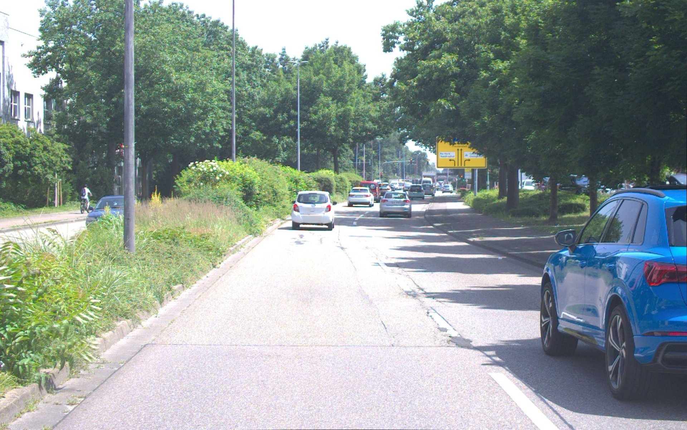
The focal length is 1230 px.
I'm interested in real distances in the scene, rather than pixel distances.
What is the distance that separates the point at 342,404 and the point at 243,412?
0.85 m

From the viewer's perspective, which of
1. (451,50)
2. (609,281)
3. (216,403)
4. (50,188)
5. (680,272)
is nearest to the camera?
(680,272)

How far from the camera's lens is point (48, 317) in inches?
370

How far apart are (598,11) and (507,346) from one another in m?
16.4

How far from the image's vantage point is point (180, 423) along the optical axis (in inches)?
327

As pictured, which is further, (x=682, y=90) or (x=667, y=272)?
(x=682, y=90)

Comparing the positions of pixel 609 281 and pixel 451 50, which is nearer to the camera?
pixel 609 281

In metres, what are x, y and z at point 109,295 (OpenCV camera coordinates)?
(-2.11, 0.77, 11.16)

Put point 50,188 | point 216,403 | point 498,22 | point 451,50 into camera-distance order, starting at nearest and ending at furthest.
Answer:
point 216,403
point 498,22
point 451,50
point 50,188

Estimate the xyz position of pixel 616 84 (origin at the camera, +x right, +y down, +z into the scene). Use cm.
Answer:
(606, -275, 2699)

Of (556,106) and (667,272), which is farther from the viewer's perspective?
(556,106)

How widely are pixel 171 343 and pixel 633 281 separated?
548cm

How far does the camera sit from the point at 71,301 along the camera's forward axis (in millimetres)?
11091

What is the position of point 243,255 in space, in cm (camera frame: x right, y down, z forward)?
(-234, 107, 2924)

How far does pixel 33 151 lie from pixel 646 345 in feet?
207

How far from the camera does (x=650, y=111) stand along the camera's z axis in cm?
2585

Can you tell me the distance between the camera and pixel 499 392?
963 centimetres

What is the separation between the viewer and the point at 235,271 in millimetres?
23765

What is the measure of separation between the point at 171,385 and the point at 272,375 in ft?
3.38

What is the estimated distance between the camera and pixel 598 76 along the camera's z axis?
28198 mm

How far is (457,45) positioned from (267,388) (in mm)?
45931

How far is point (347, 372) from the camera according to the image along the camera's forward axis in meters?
10.6

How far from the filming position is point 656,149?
27.6 metres
